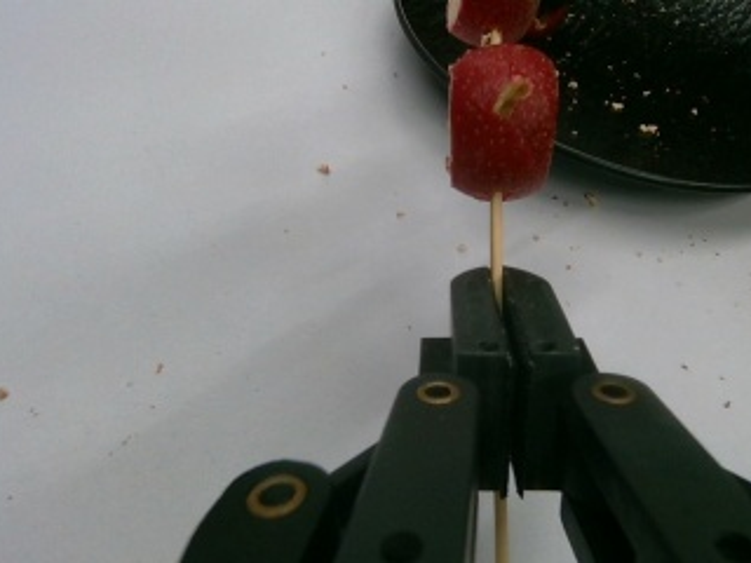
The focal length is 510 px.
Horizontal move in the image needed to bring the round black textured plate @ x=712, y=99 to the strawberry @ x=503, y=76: left.
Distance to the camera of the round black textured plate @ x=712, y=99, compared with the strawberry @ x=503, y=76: farther.
